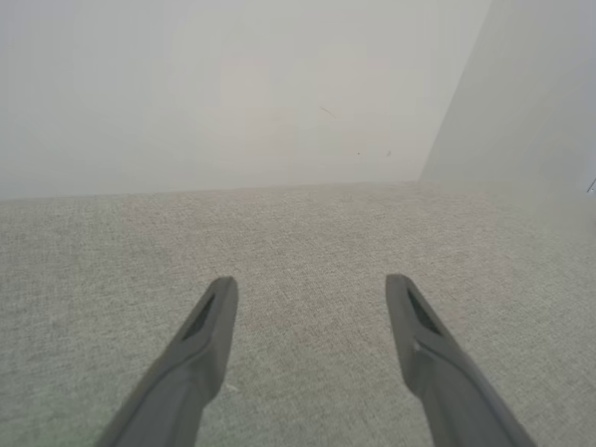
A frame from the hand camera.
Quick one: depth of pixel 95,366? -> 0.152 m
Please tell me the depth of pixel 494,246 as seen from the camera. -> 0.287 m
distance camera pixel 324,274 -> 0.220 m
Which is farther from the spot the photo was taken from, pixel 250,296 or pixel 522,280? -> Pixel 522,280
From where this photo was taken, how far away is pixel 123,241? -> 0.227 m
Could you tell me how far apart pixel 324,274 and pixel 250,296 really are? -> 0.047 m
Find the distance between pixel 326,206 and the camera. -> 0.303 m
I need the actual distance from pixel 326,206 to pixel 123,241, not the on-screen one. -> 0.149 m
